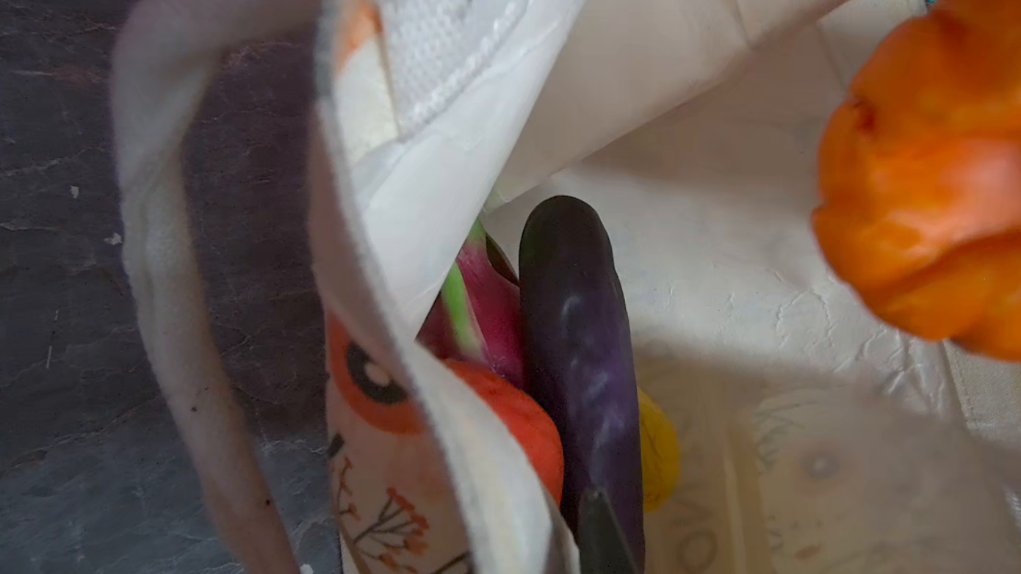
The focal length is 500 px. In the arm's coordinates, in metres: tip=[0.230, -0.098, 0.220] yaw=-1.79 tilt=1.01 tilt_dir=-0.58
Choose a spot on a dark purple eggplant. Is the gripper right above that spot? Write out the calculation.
Dark purple eggplant: pixel (580, 376)
Spot straight below the gripper: (343, 501)
Offset right in the image: about 0.063 m
Offset up in the image: about 0.044 m
Image right, in the arm's axes = (cos(yaw), sin(yaw)) = (cos(-1.79), sin(-1.79)) = (-0.217, -0.976)
Image up, in the arm's axes = (-sin(yaw), cos(yaw)) = (0.976, -0.217)
Move = offset right * image right + offset up * image up = 0.063 * (-0.217, -0.976) + 0.044 * (0.976, -0.217) = (0.029, -0.071) m
Goal = tip + move = (0.230, -0.098) + (0.029, -0.071) = (0.259, -0.169) m
Distance to move = sqrt(0.029^2 + (-0.071)^2) = 0.077 m
Lined up (within 0.02 m)? 0.077 >= 0.02, so no
